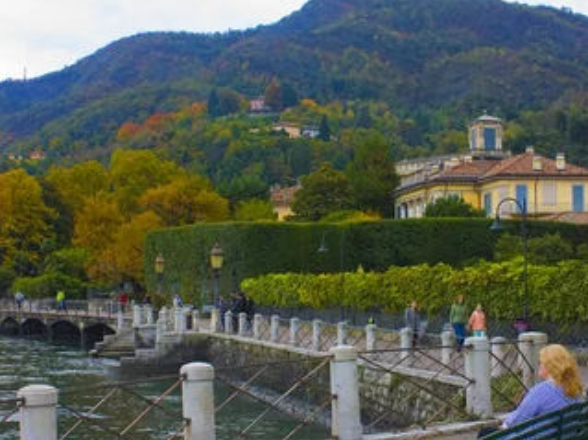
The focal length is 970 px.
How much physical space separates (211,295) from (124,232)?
1672cm

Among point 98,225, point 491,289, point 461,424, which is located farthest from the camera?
point 98,225

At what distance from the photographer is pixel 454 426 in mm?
14023

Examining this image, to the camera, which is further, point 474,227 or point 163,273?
point 163,273

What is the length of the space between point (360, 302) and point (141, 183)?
46136 mm

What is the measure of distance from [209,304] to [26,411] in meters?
43.4

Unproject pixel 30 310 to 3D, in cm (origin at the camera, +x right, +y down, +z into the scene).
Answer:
(-1928, 661, 7246)

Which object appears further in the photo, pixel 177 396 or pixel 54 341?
pixel 54 341

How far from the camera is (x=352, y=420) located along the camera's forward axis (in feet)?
42.7

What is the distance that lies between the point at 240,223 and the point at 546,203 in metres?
26.0

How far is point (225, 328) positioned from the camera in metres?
41.0

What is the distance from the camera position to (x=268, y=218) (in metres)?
79.6

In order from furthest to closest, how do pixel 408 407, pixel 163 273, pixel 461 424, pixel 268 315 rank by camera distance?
pixel 163 273
pixel 268 315
pixel 408 407
pixel 461 424

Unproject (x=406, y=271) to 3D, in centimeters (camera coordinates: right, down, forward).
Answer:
(411, 188, 3533)

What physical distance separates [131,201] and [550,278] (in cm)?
5678

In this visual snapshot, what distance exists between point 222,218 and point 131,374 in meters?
31.1

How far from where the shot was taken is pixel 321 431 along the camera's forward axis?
83.5 feet

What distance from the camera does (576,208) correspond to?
6709 centimetres

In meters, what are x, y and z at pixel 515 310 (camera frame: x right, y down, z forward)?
(6.54, 2.67, 28.44)

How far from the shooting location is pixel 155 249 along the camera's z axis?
6002 cm

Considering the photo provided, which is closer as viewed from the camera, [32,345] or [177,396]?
[177,396]

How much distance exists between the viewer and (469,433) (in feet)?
44.4

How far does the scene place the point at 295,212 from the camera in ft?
258
